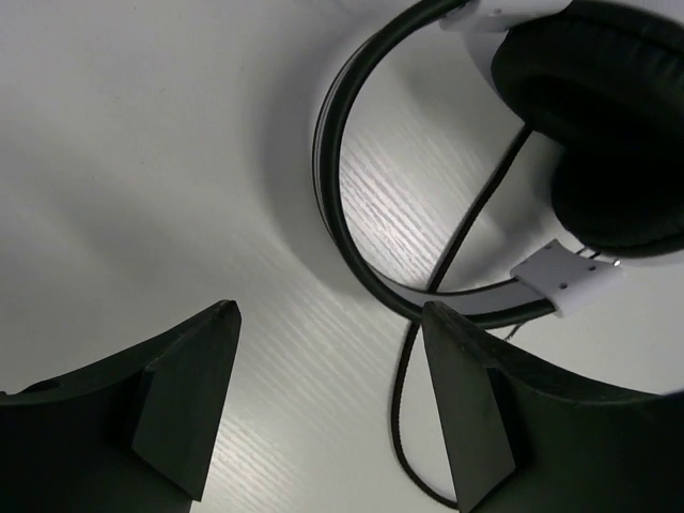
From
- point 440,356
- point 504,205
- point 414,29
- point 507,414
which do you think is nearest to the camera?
point 507,414

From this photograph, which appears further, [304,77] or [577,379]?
[304,77]

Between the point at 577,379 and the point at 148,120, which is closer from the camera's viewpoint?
the point at 577,379

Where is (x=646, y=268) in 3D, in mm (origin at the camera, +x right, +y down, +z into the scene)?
(201, 4, 277)

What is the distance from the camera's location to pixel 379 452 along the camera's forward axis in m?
0.228

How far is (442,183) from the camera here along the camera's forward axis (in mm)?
215

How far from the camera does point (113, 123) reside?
0.162 meters

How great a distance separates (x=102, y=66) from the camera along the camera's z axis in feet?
0.516

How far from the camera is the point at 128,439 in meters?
0.076

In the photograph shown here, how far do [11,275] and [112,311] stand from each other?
1.48 inches

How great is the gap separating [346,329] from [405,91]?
0.119 meters

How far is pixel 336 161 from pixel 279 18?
6.8cm

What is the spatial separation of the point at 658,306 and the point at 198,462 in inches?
12.31

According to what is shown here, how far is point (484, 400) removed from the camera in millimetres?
82

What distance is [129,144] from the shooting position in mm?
164

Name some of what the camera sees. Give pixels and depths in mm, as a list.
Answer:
- thin headband (329, 182): 170 mm

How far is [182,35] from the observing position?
165 millimetres

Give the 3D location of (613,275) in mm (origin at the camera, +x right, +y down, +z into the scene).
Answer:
(126, 6, 194)
